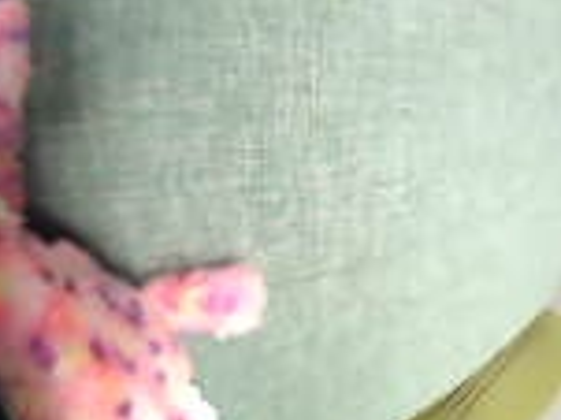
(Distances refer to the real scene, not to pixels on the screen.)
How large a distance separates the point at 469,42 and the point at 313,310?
106 mm

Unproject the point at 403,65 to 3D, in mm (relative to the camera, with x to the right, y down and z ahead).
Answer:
(33, -41, 67)

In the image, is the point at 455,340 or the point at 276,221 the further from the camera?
the point at 455,340

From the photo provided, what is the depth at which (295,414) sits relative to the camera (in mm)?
110

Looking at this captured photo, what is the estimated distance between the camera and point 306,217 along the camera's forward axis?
0.249 feet

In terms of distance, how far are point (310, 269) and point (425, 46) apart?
0.076 meters

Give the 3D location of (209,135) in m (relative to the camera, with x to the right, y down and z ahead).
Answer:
(-0.016, -0.016, 0.060)

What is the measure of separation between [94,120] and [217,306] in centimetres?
5.0

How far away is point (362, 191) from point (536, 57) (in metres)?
0.116

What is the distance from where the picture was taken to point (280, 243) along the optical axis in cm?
7.6

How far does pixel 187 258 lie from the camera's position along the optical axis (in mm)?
69

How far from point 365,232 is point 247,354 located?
0.183 feet

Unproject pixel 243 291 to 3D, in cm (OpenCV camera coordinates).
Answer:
(-1.0, 2.1, 7.1)

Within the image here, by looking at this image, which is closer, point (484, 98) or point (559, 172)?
point (484, 98)

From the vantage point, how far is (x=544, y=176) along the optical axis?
0.391 ft

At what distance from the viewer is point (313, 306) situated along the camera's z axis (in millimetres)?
89

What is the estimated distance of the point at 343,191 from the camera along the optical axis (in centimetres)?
7.7

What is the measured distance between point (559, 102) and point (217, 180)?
0.608 ft

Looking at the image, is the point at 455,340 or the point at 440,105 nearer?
the point at 440,105

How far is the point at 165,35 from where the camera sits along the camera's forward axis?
4.9cm

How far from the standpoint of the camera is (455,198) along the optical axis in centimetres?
9.4
